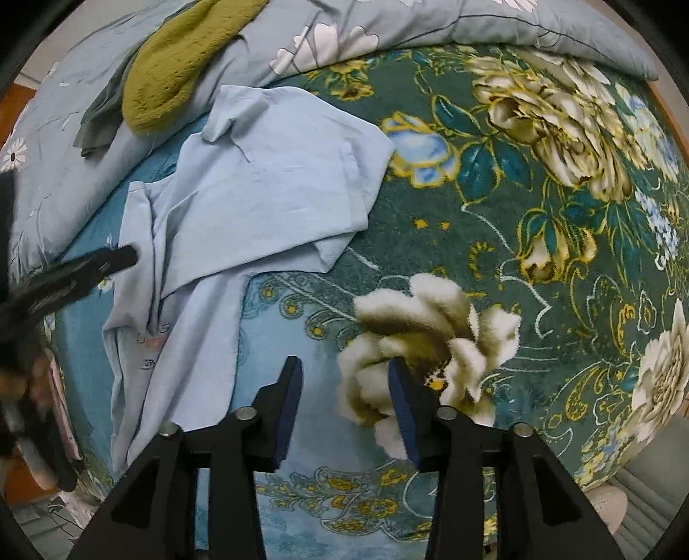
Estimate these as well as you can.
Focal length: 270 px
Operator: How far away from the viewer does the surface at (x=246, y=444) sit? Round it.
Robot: 7 cm
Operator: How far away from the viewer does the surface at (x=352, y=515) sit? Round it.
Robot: 20 cm
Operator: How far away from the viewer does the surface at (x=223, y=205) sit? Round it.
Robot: 23 cm
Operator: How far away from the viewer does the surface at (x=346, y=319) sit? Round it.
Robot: 21 cm
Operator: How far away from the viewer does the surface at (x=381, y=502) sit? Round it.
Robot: 20 cm
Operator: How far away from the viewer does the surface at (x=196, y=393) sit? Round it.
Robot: 23 cm
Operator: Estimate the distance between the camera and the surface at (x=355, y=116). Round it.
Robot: 21 cm
